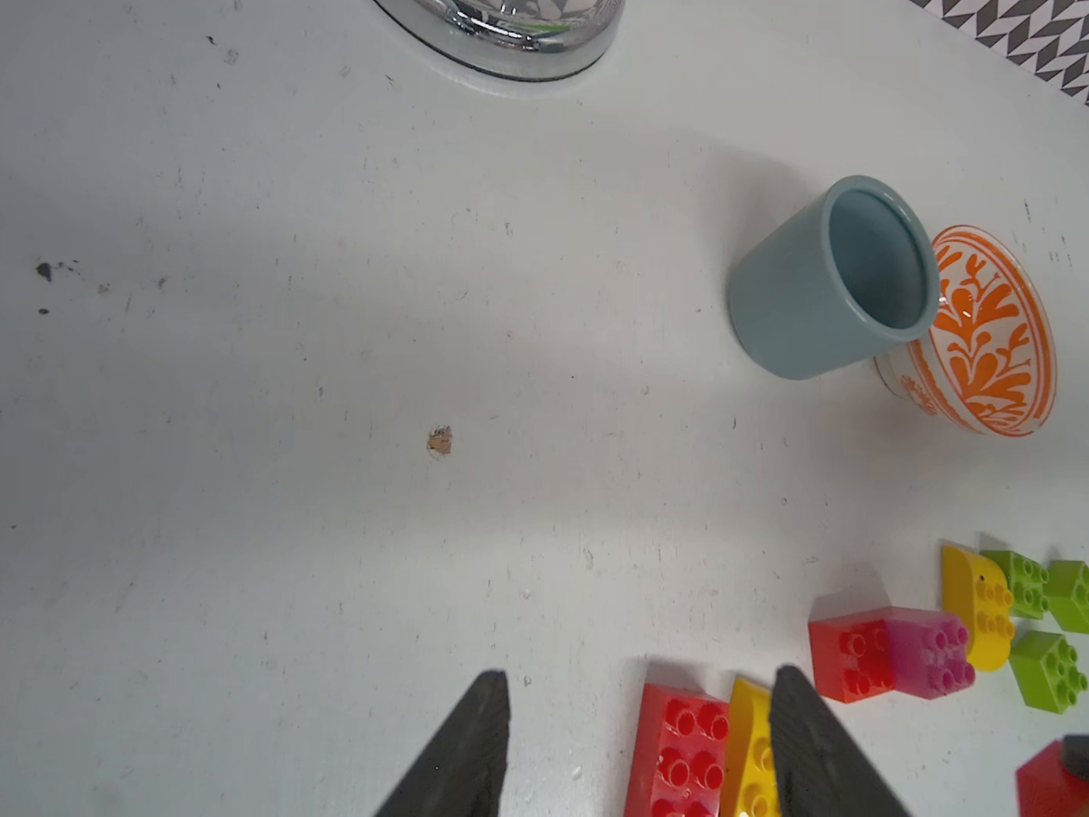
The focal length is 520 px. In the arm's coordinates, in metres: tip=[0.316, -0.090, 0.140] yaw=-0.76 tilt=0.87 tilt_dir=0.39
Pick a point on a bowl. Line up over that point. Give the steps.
Bowl: at (977, 373)
Where the gripper would land: (476, 618)
Error right in the image ~ 0.300 m
Error up in the image ~ 0.128 m
Image right, in the arm's axes = (cos(yaw), sin(yaw)) = (cos(-0.76), sin(-0.76)) = (0.725, -0.689)
Image up, in the arm's axes = (-sin(yaw), cos(yaw)) = (0.689, 0.725)
Move = error right * image right + error up * image up = 0.300 * (0.725, -0.689) + 0.128 * (0.689, 0.725) = (0.306, -0.114) m
Goal = tip + move = (0.316, -0.090) + (0.306, -0.114) = (0.622, -0.204) m
Distance to move = sqrt(0.306**2 + (-0.114)**2) = 0.327 m
Lined up to begin with (within 0.02 m)? 0.327 >= 0.02, so no
